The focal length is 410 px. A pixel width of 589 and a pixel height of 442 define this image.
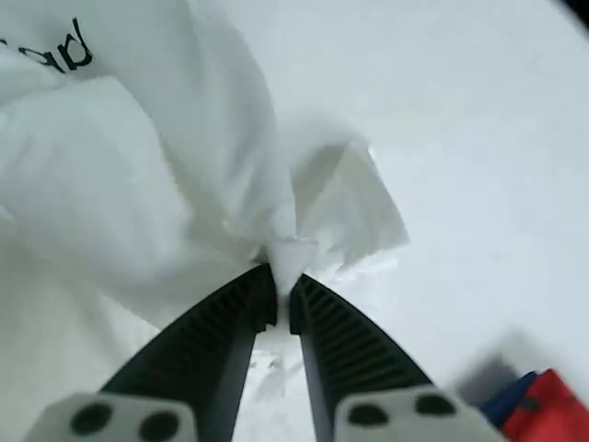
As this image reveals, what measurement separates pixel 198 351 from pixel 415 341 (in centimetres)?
18.6

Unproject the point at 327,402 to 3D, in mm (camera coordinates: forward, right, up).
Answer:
(81, 5, -35)

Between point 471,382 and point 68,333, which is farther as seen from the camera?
point 471,382

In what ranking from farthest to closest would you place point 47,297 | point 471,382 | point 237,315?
1. point 471,382
2. point 47,297
3. point 237,315

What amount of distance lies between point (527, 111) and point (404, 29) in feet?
0.324

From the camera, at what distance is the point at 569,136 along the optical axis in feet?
0.921

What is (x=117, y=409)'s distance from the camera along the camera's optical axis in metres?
0.073

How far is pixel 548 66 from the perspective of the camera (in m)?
0.283

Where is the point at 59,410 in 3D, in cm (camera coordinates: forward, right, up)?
(7.2, -4.2, -3.3)

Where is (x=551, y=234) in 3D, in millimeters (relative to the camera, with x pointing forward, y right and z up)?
(272, 162, -8)

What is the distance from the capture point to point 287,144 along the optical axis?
9.55 inches

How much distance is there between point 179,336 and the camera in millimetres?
99

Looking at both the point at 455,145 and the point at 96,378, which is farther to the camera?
the point at 455,145

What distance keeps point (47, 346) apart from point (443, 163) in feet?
0.803

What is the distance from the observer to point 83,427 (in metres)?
0.070

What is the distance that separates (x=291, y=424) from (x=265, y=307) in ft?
0.460

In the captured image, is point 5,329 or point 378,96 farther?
point 378,96

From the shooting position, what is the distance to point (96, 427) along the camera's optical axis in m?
0.070

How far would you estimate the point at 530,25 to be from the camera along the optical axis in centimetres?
28.0

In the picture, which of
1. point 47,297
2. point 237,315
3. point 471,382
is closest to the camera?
point 237,315

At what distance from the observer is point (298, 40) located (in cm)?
24.9

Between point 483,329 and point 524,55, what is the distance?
183mm

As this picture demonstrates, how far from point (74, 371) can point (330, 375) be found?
0.596 feet
